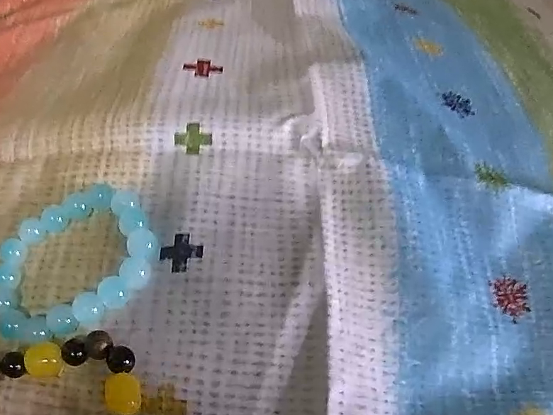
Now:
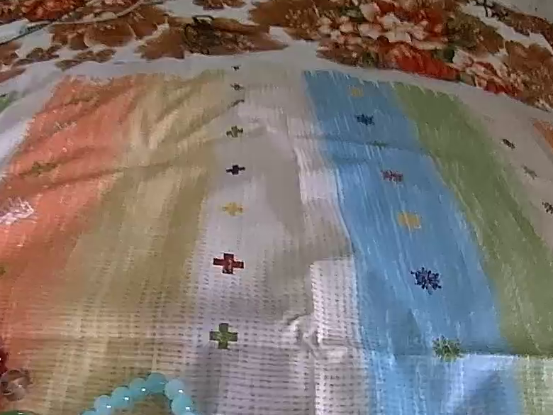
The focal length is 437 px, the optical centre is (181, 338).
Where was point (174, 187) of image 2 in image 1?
[144, 14]
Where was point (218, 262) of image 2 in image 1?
[190, 67]
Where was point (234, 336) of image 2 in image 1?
[207, 138]
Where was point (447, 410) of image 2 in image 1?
[498, 252]
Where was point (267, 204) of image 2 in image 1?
[253, 19]
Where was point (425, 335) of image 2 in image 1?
[463, 155]
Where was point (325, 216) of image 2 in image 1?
[326, 27]
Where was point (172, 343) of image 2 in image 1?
[125, 152]
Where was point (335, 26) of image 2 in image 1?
out of view
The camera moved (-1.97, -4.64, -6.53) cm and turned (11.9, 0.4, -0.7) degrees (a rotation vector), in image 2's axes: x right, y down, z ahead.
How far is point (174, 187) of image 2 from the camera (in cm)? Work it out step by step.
Same point in image 1: (144, 14)
Lens distortion: too large to triangulate
Depth ≈ 34.4 cm
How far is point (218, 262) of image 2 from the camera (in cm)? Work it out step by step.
Same point in image 1: (190, 67)
Lens distortion: too large to triangulate
Depth ≈ 28.8 cm
